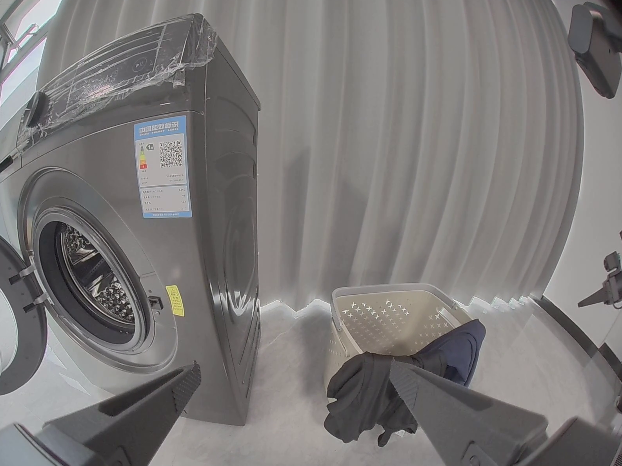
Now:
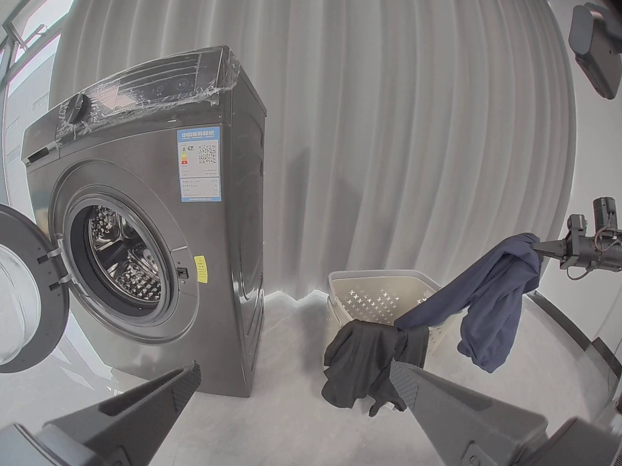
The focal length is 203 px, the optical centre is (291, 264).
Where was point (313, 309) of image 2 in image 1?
[314, 322]
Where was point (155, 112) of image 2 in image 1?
[108, 103]
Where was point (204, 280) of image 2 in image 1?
[181, 313]
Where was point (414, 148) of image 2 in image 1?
[424, 147]
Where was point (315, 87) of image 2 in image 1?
[315, 79]
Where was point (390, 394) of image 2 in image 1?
[403, 421]
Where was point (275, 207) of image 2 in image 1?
[271, 213]
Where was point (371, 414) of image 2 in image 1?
[380, 443]
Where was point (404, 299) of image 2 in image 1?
[414, 313]
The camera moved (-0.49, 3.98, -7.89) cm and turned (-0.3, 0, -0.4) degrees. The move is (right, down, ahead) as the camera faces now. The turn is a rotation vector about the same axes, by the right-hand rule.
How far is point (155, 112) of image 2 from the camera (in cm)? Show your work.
Same point in image 1: (108, 103)
Lens distortion: too large to triangulate
Depth by eye ~ 22.0 cm
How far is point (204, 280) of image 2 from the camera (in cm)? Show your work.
Same point in image 1: (181, 313)
Lens distortion: too large to triangulate
Depth by eye ~ 35.3 cm
